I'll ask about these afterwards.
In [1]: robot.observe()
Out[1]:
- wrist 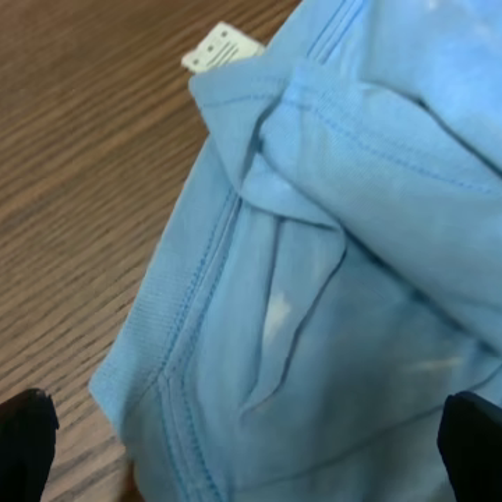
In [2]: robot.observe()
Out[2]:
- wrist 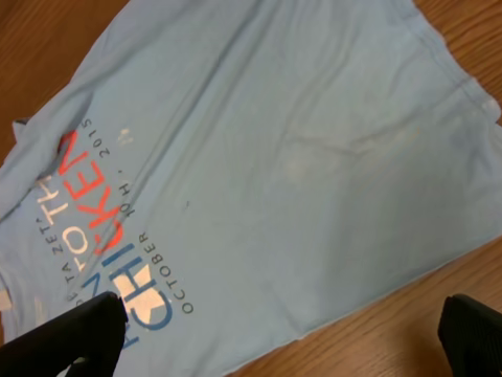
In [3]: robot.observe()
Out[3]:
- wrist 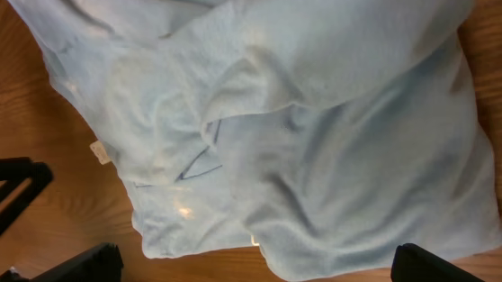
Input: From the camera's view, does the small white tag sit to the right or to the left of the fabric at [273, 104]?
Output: Left
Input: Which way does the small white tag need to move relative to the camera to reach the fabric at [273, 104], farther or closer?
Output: Closer
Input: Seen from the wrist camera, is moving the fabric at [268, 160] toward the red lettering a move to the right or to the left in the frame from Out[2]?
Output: Left
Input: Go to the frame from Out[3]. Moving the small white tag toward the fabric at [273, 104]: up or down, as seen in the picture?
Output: Up
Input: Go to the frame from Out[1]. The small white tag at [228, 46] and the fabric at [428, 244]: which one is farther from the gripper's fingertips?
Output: The small white tag
